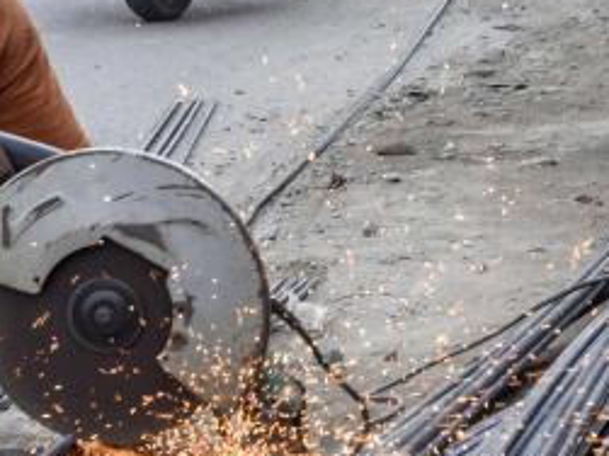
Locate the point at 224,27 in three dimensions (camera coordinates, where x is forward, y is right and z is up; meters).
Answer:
(9.77, -0.30, 0.75)

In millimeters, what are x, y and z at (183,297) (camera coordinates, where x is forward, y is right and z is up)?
(4300, -200, -115)

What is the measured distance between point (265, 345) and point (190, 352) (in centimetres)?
13

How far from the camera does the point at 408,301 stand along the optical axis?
5751 mm

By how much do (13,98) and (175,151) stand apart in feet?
7.34

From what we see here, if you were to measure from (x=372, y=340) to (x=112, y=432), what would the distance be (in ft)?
3.74

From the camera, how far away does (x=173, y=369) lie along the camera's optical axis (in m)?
4.31

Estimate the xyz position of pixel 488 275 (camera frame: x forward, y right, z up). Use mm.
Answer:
(5933, 425, -109)

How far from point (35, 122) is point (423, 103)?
3.24m

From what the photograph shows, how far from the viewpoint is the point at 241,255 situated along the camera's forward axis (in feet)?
14.1

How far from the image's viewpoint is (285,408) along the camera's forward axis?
4491 millimetres

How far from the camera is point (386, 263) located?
6116mm

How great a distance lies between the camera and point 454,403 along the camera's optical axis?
455 cm

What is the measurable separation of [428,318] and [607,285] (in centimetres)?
50

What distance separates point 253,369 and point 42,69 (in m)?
1.01

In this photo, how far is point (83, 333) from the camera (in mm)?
4347

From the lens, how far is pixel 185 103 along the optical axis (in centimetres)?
800

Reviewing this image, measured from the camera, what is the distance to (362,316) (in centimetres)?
565
